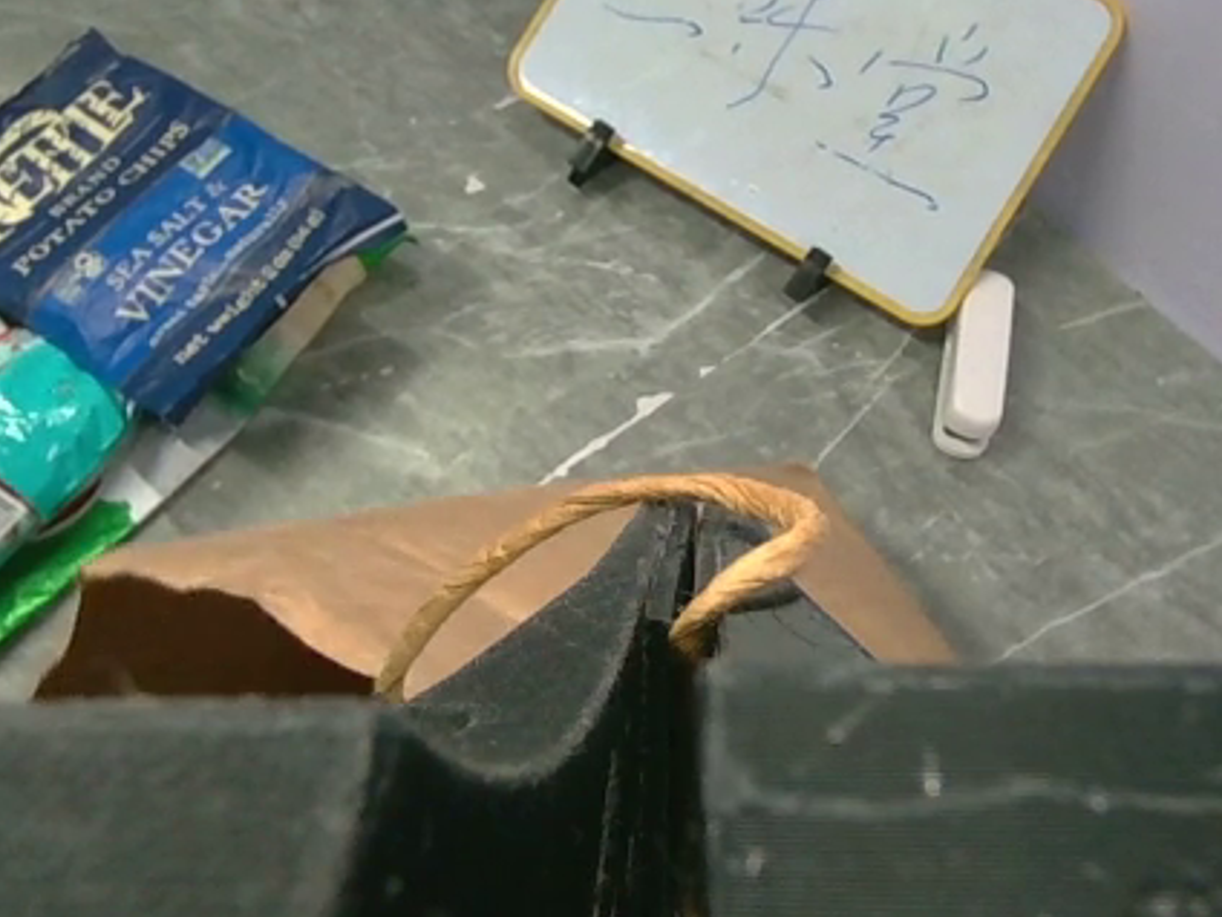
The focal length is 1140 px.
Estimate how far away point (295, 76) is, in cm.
68.5
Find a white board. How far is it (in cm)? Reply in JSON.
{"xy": [805, 47], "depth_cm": 64.1}
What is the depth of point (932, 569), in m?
0.562
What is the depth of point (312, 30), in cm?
70.8
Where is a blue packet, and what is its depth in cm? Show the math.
Pixel: (113, 209)
Edges: (58, 346), (220, 107)
Apparent size = sqrt((220 - 58)^2 + (346 - 107)^2) = 289 px
True size: about 14.4 cm
Depth = focal length * true size / apparent size = 1140 * 14.4 / 289 = 56.8 cm
